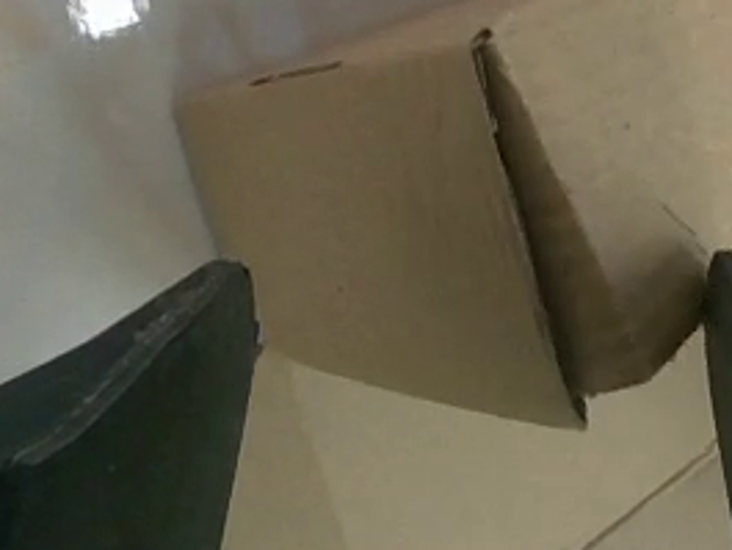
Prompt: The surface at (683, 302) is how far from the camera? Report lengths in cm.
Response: 14.0 cm.

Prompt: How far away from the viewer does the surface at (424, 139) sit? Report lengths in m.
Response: 0.144 m.

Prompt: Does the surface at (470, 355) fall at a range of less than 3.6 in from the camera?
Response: No.

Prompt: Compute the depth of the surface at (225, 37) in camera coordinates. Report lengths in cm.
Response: 20.7 cm.

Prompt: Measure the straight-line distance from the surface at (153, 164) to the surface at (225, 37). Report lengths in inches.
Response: 1.1 in.

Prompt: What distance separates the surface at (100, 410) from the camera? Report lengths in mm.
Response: 97 mm.

